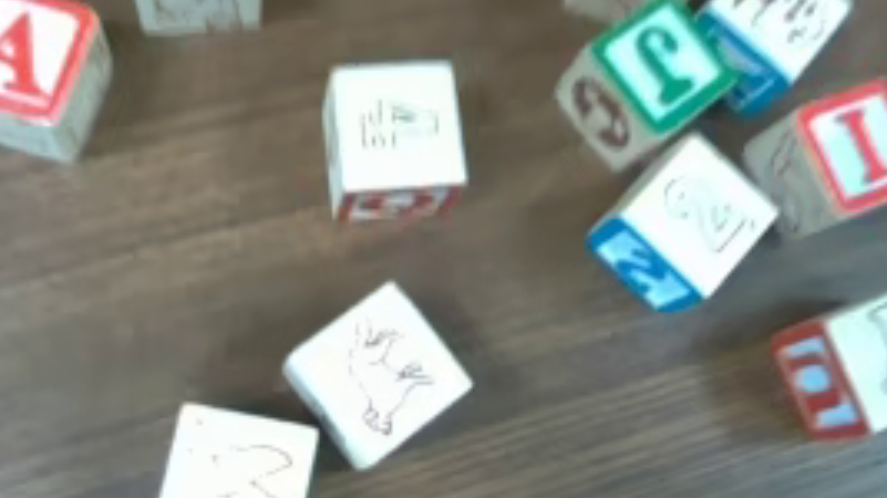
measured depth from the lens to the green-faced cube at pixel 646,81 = 0.27 meters
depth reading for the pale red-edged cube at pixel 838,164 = 0.27 meters
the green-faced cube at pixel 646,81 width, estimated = 0.04 meters
